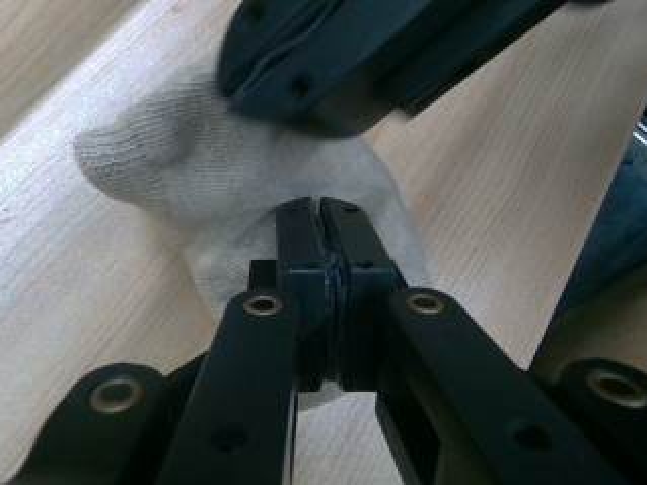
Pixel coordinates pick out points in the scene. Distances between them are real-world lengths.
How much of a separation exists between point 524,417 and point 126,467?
1.66 inches

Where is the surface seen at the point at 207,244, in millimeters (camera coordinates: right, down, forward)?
(-25, 0, 92)

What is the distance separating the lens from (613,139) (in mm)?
178

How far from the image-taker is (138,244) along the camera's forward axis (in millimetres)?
118

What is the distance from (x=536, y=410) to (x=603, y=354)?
0.155 metres

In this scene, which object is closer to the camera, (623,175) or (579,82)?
(579,82)

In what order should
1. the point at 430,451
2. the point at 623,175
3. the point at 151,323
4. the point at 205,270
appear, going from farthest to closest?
the point at 623,175 → the point at 151,323 → the point at 205,270 → the point at 430,451

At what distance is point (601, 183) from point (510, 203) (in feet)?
0.137

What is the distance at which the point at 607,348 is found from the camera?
0.583 ft

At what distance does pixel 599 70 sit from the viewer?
7.24 inches

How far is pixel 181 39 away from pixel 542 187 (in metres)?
0.133

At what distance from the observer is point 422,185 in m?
0.149

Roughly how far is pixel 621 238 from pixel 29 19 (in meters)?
0.277

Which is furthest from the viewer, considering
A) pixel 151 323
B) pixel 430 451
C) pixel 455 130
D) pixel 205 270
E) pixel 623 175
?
pixel 623 175

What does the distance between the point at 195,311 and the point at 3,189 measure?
2.41 inches

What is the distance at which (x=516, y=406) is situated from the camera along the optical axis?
49mm

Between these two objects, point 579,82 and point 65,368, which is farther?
point 579,82

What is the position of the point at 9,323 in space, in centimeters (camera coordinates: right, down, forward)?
(-8.0, 2.1, 10.5)

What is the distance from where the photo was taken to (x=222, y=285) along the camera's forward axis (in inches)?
3.71

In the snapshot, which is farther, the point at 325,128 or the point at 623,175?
the point at 623,175

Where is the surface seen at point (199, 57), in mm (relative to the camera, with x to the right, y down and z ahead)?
(-39, -58, 135)

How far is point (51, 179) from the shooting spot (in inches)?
4.52

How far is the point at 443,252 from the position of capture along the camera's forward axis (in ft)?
0.479
